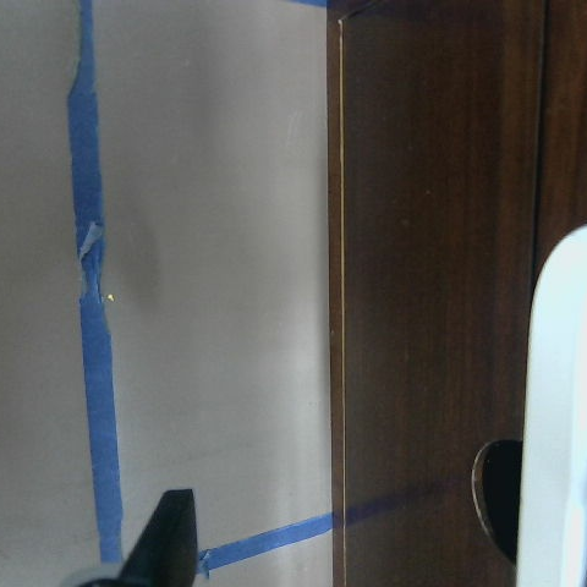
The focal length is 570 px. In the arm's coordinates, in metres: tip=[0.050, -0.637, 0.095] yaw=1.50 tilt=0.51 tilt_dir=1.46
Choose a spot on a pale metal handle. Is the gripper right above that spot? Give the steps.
Pale metal handle: at (574, 404)
Spot straight below the gripper: (238, 403)
Offset right in the picture: about 0.010 m
Offset up in the picture: about 0.043 m
Picture right, in the arm's axes = (cos(yaw), sin(yaw)) = (cos(1.50), sin(1.50)) = (0.071, 0.997)
Picture up, in the arm's axes = (-sin(yaw), cos(yaw)) = (-0.997, 0.071)
Move = offset right * picture right + offset up * picture up = 0.010 * (0.071, 0.997) + 0.043 * (-0.997, 0.071) = (-0.042, 0.013) m
Target = tip + move = (0.050, -0.637) + (-0.042, 0.013) = (0.008, -0.624) m
Distance to move = sqrt((-0.042)^2 + 0.013^2) = 0.044 m
Lined up (within 0.02 m)? 0.044 >= 0.02, so no
